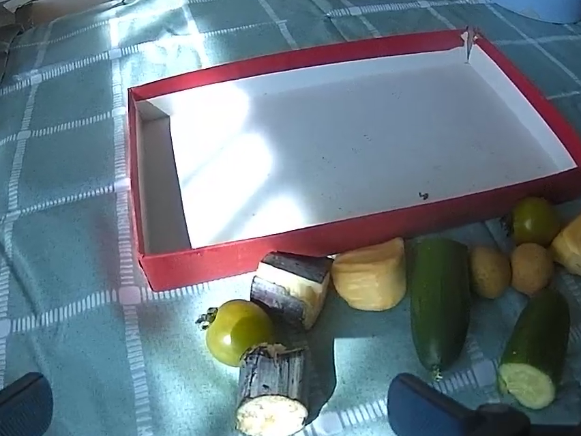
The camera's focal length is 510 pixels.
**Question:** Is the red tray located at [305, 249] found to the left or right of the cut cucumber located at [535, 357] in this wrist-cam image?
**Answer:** Left.

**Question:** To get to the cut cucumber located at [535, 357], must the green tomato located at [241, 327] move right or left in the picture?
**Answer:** Right.

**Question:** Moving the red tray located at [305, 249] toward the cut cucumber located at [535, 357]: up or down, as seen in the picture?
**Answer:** Down.

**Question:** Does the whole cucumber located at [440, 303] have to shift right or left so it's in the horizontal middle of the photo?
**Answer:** Left.

